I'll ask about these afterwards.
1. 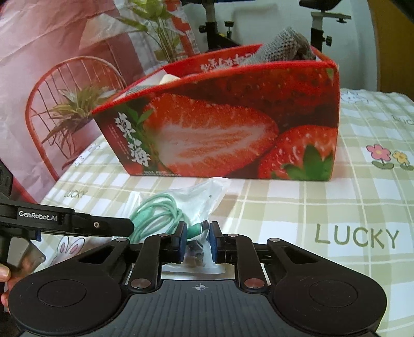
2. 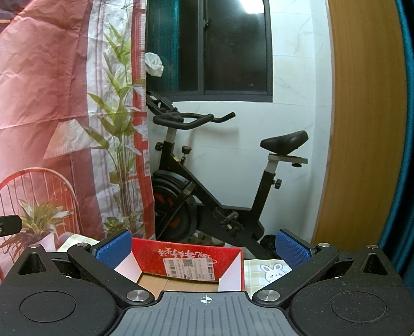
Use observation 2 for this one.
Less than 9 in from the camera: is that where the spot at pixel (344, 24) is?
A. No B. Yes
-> A. No
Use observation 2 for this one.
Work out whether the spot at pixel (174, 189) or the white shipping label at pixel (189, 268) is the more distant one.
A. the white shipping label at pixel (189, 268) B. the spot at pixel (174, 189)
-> B. the spot at pixel (174, 189)
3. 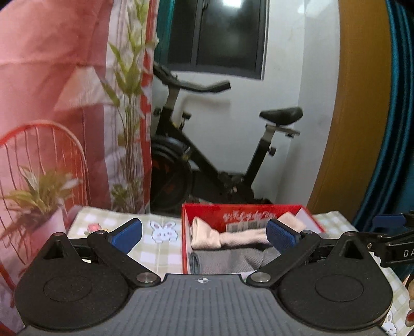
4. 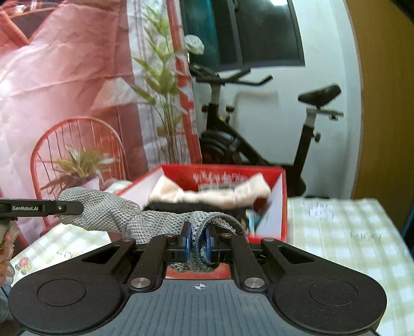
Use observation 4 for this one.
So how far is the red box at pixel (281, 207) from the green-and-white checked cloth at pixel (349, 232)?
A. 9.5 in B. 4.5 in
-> A. 9.5 in
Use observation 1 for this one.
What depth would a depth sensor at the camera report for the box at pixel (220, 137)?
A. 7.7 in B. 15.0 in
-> A. 7.7 in
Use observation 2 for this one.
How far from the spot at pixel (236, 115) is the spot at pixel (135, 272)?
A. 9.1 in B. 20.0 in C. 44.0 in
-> C. 44.0 in
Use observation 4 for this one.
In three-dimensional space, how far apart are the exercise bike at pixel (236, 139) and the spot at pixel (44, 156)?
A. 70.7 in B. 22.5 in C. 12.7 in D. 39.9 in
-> D. 39.9 in
